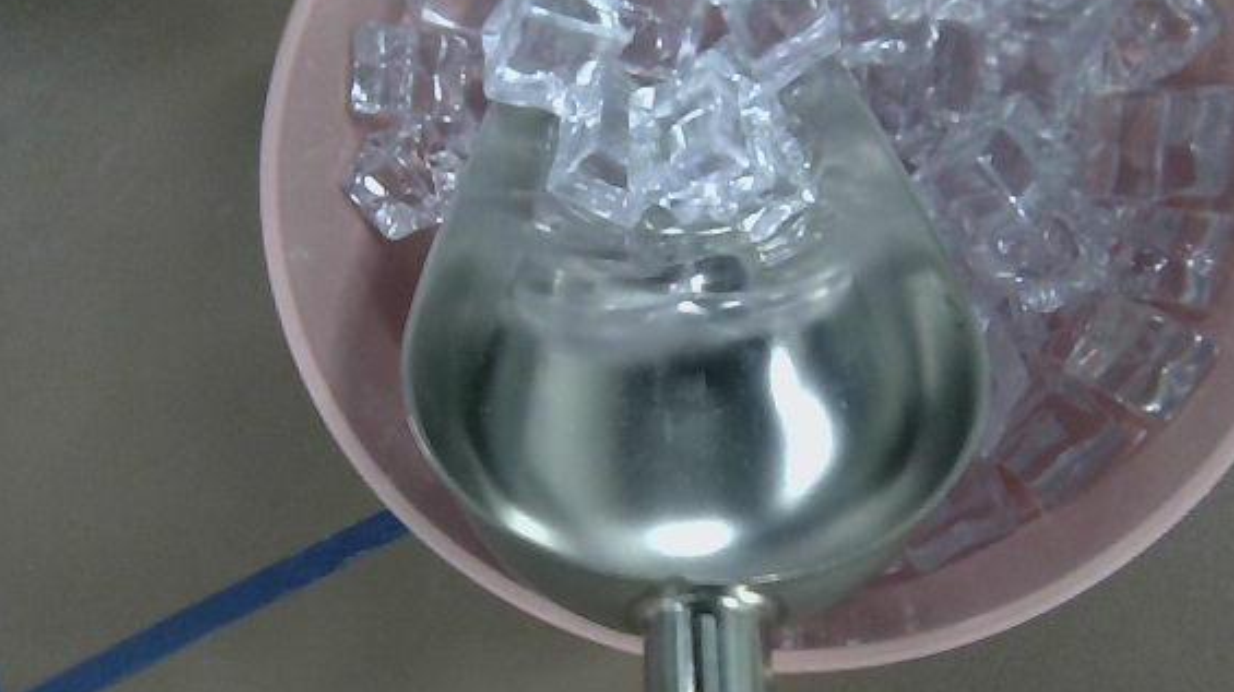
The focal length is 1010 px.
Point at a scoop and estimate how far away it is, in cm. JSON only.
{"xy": [693, 431], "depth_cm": 13.9}
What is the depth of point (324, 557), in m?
0.28
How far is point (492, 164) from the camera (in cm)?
17.1
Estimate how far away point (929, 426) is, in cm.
14.7
